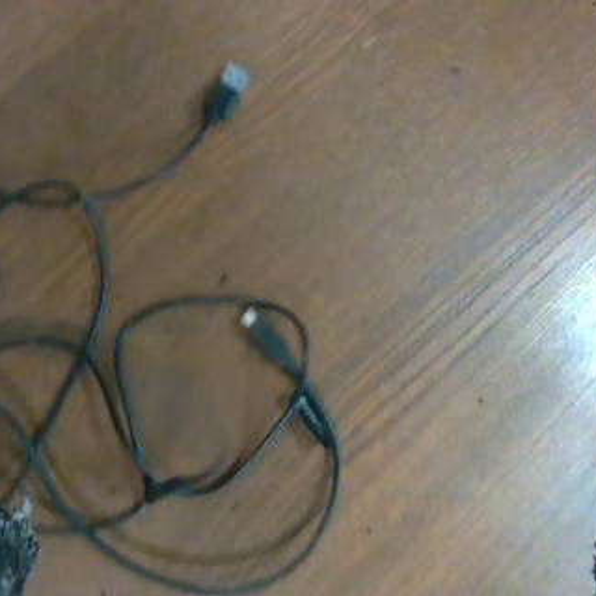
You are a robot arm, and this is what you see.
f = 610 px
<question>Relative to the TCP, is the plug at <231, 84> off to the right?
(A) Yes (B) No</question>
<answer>(B)</answer>
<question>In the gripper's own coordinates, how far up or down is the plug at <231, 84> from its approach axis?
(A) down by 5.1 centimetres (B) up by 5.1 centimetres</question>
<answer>(B)</answer>
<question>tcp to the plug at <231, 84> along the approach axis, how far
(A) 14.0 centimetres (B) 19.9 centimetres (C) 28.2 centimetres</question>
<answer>(C)</answer>
